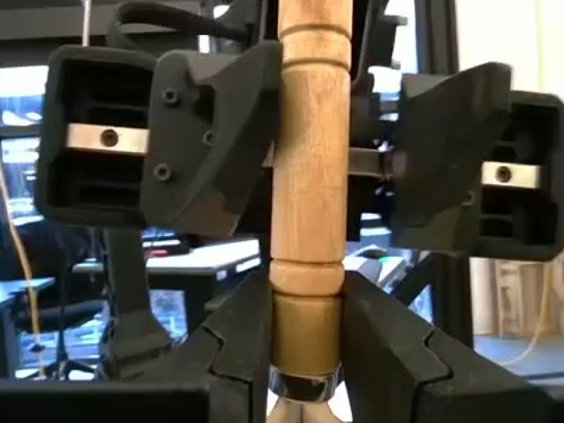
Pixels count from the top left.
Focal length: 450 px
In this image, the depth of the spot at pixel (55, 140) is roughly 15.6 cm.
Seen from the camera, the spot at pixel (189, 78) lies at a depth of 14.9 cm.
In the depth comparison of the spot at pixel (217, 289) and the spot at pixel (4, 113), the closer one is the spot at pixel (217, 289).
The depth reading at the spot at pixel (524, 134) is 17.9 cm.
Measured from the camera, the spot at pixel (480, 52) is 289.8 cm away.
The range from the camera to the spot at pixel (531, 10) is 281.3 cm.
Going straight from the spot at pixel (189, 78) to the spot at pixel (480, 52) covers 317.9 cm.
